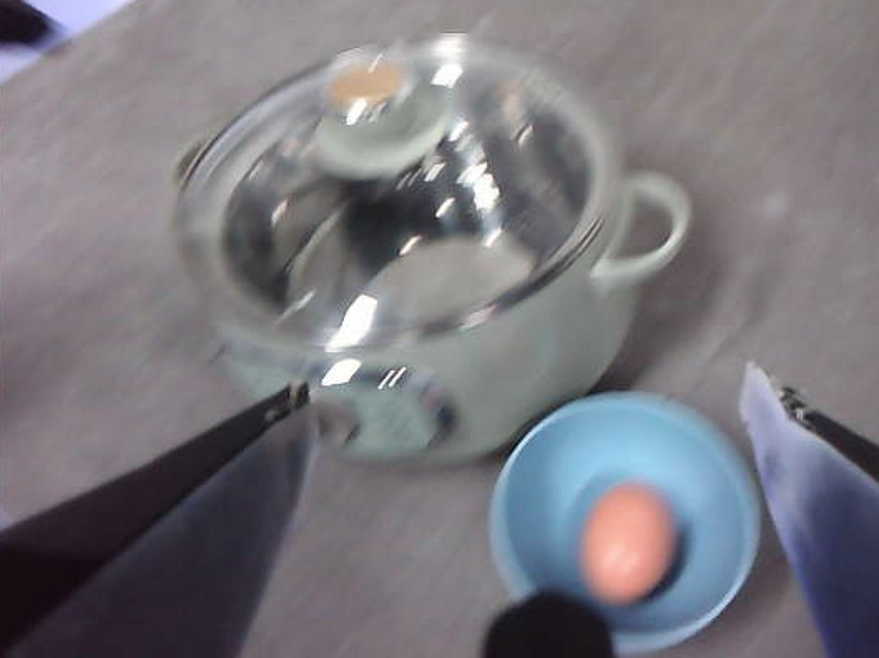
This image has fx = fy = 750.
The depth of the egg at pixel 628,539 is 35.7 cm.
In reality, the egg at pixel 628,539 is 4.4 cm wide.
